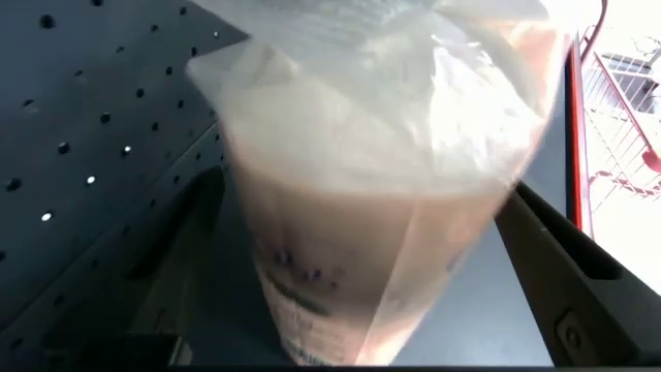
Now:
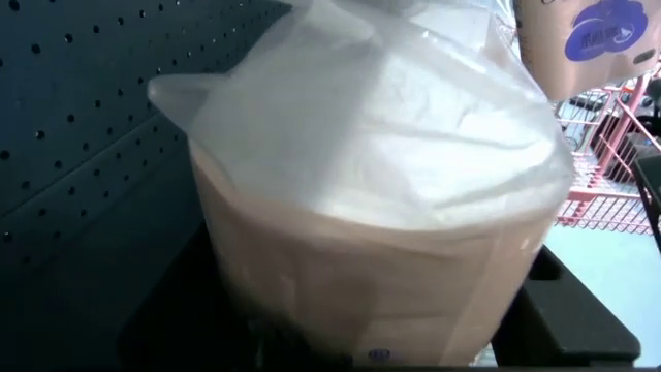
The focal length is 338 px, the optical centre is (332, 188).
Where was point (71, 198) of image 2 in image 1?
[215, 144]
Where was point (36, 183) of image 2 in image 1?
[194, 129]
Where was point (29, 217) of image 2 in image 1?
[188, 161]
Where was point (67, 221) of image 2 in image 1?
[211, 165]
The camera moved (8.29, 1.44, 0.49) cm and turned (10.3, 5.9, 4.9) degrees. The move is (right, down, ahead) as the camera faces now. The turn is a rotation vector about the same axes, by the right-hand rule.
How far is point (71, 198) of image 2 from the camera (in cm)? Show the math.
Match in image 1: (215, 144)
Lens distortion: small
Corrected for the turn = (215, 144) rotated by (-10.3, -5.9, -4.9) degrees = (174, 216)
Shift in x = 174 - 71 = 103 px
Pixels from centre = 174 - 332 = -158 px
Depth = (focal length * move right - pixels from centre * move ahead) / shift = (338 * 8.29 - (-158) * 0.49) / 103 = (2802.02 - (-77.42)) / 103 = 2879.44 / 103 = 28.0 cm
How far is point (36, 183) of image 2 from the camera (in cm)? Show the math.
Match in image 1: (194, 129)
Lens distortion: small
Corrected for the turn = (194, 129) rotated by (-10.3, -5.9, -4.9) degrees = (151, 203)
Shift in x = 151 - 36 = 115 px
Pixels from centre = 151 - 332 = -181 px
Depth = (focal length * move right - pixels from centre * move ahead) / shift = (338 * 8.29 - (-181) * 0.49) / 115 = (2802.02 - (-88.69)) / 115 = 2890.71 / 115 = 25.1 cm
